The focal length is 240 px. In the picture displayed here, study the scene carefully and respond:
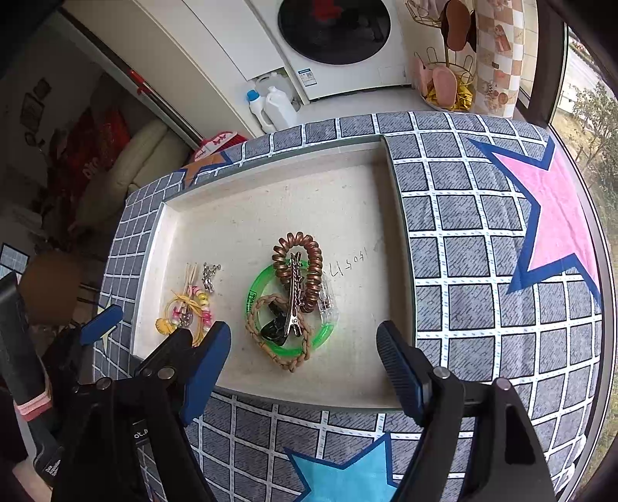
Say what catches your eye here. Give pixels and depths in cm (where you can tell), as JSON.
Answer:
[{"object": "green bangle", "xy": [252, 289]}, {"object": "metal clip", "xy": [293, 296], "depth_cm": 16.8}, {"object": "shallow grey-rimmed tray", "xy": [398, 217]}, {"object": "silver brooch", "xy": [207, 275], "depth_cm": 24.1}, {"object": "brown coil hair tie", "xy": [294, 249]}]

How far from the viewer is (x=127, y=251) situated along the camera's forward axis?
356 millimetres

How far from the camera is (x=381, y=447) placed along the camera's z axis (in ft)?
0.433

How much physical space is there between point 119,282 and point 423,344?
1.525 ft

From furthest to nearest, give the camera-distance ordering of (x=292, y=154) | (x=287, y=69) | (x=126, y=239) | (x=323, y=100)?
(x=323, y=100) → (x=287, y=69) → (x=126, y=239) → (x=292, y=154)

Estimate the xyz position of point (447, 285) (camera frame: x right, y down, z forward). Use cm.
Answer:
(10.9, 1.6, 15.3)

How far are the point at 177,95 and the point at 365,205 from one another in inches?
41.59

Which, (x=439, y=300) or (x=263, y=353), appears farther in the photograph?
(x=263, y=353)

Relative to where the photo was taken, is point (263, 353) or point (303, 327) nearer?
point (303, 327)

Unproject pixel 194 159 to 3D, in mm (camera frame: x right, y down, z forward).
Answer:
(-530, -511, 999)

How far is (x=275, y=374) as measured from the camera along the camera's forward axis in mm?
181

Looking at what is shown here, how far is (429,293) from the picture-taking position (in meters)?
0.159

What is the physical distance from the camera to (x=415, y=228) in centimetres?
17.8

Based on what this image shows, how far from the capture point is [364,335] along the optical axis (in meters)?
0.165

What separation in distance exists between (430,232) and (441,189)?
0.045 m

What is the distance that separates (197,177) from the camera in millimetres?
318

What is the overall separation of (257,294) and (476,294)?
0.177 m

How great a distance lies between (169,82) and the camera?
0.662 meters
